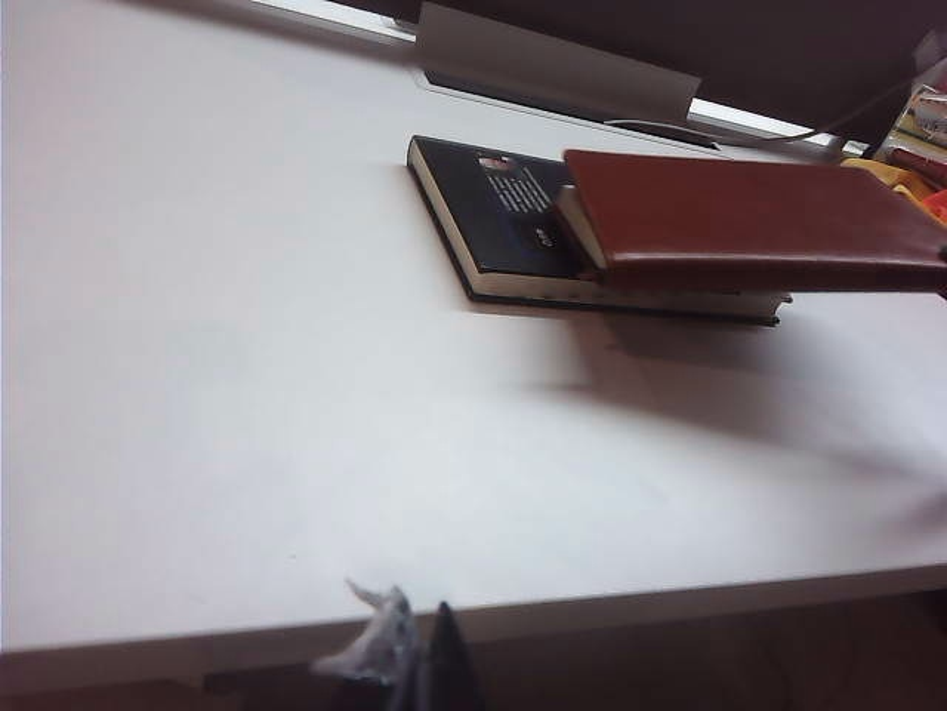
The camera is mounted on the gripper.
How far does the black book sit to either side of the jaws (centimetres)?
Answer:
right: 0.7 centimetres
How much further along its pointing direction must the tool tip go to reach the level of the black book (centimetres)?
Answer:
37.2 centimetres
